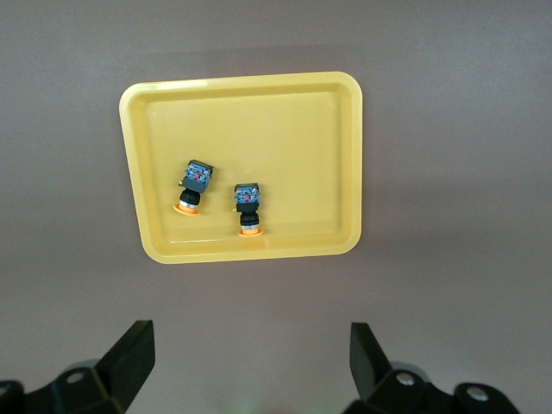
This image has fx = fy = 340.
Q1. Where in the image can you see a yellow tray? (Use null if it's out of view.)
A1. <251, 250>

